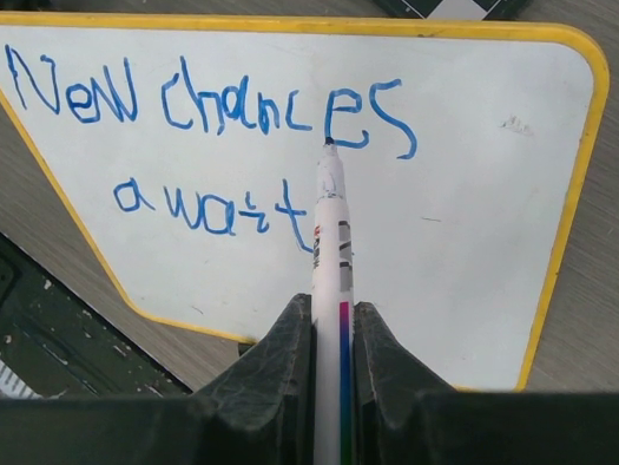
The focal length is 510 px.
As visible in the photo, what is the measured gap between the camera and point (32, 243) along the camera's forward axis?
1.814 feet

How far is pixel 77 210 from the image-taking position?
40.0cm

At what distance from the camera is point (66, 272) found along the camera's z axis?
1.765 ft

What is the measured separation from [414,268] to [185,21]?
0.600 feet

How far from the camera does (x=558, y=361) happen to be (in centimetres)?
39.4

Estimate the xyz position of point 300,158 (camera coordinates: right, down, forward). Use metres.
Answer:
(-0.005, -0.040, 0.281)

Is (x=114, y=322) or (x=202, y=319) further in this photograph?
(x=114, y=322)

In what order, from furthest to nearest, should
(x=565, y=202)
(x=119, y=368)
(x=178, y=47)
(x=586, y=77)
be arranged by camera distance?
(x=119, y=368), (x=178, y=47), (x=565, y=202), (x=586, y=77)

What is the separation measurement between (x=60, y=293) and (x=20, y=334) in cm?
6.4

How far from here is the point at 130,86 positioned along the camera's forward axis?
0.955ft

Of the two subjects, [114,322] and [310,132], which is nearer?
[310,132]

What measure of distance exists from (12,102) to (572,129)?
0.330 metres

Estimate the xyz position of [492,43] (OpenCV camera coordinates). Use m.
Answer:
(0.074, -0.076, 0.202)

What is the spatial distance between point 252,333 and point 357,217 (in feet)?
0.600

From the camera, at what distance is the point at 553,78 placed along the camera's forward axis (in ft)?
0.660

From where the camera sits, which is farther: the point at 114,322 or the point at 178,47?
the point at 114,322

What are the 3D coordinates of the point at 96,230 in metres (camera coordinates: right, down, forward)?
(-0.165, -0.001, 0.410)

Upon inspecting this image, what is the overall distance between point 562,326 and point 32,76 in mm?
412

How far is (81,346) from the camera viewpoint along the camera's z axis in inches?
20.69

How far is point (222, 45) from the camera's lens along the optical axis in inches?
9.84

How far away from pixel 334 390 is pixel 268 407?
1.18 inches

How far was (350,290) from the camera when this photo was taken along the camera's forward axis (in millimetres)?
122

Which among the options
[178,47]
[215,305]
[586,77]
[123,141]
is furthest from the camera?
[215,305]
